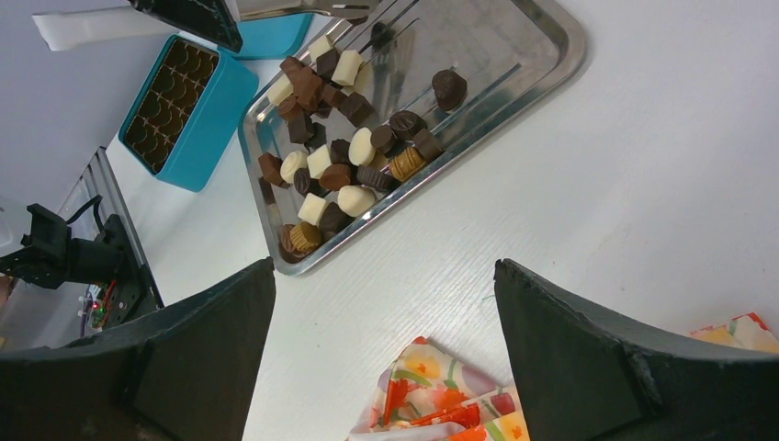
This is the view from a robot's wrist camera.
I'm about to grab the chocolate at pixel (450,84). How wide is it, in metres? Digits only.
0.030

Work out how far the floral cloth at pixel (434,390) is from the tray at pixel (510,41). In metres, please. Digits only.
0.292

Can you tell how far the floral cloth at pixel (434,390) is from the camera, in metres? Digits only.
0.283

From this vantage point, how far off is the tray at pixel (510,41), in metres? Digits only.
0.341

